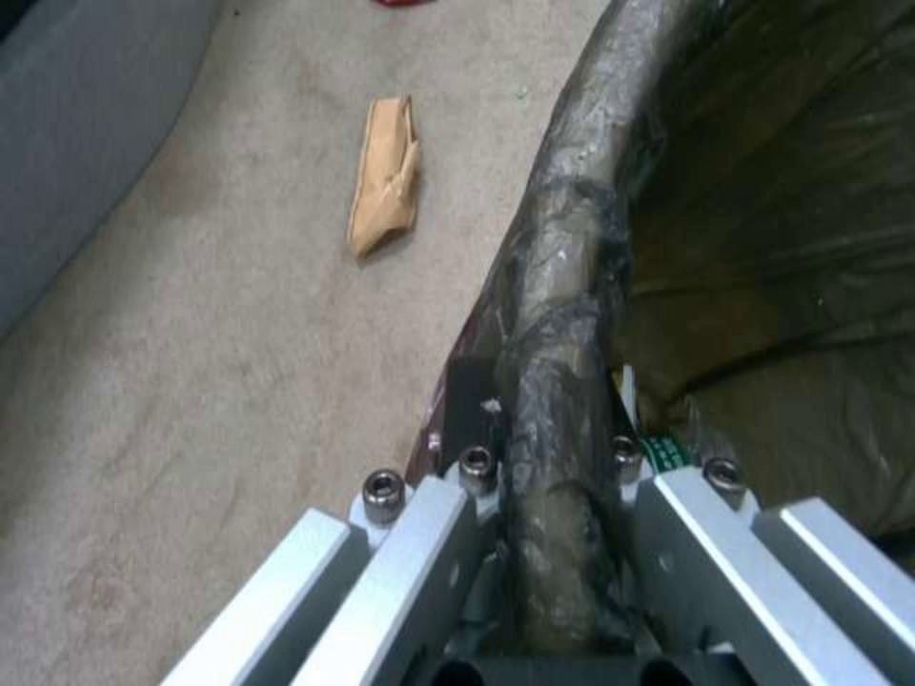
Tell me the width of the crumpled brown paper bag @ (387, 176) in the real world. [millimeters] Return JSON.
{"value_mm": 76}
